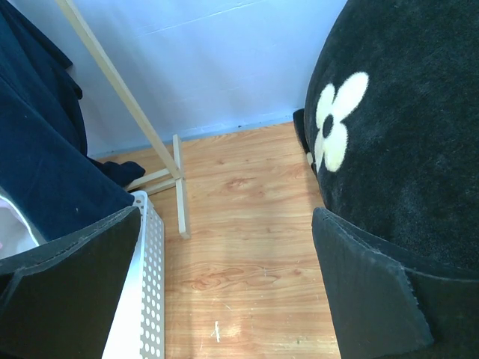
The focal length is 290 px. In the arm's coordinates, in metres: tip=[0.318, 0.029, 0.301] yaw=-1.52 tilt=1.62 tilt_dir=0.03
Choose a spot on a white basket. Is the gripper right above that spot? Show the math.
White basket: pixel (137, 332)
Going straight down, the gripper lands at: (294, 351)
Offset right in the picture ≈ -0.171 m
Offset up in the picture ≈ 0.012 m
Picture right, in the arm's axes = (cos(yaw), sin(yaw)) = (cos(-1.52), sin(-1.52)) = (0.051, -0.999)
Picture up, in the arm's axes = (-sin(yaw), cos(yaw)) = (0.999, 0.051)
Move = offset right × picture right + offset up × picture up = -0.171 × (0.051, -0.999) + 0.012 × (0.999, 0.051) = (0.003, 0.171) m
Target = tip + move = (0.318, 0.029) + (0.003, 0.171) = (0.321, 0.200) m
Length of the move = √(0.003² + 0.171²) = 0.171 m
Lined up (within 0.02 m)? 0.171 ≥ 0.02, so no
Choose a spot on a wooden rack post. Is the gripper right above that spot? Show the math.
Wooden rack post: pixel (174, 170)
Going straight down, the gripper lands at: (294, 351)
Offset right in the picture ≈ -0.184 m
Offset up in the picture ≈ 0.309 m
Picture right, in the arm's axes = (cos(yaw), sin(yaw)) = (cos(-1.52), sin(-1.52)) = (0.051, -0.999)
Picture up, in the arm's axes = (-sin(yaw), cos(yaw)) = (0.999, 0.051)
Move = offset right × picture right + offset up × picture up = -0.184 × (0.051, -0.999) + 0.309 × (0.999, 0.051) = (0.299, 0.200) m
Target = tip + move = (0.318, 0.029) + (0.299, 0.200) = (0.617, 0.229) m
Length of the move = √(0.299² + 0.200²) = 0.360 m
Lined up (within 0.02 m)? 0.360 ≥ 0.02, so no
